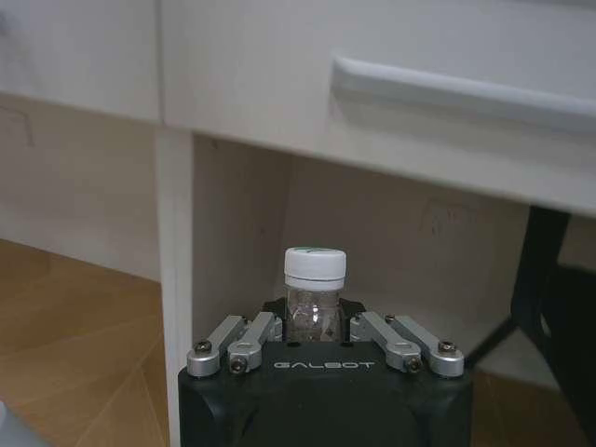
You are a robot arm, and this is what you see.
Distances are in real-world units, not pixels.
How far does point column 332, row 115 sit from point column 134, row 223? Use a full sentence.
The straight-line distance between point column 134, row 223 and point column 332, row 115 is 32.4 inches.

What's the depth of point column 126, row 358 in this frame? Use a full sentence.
The camera depth at point column 126, row 358 is 29.6 inches.

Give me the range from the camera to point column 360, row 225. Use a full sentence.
The z-distance from the camera to point column 360, row 225 is 29.9 inches.

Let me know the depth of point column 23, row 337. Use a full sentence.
In camera coordinates, point column 23, row 337 has a depth of 30.4 inches.

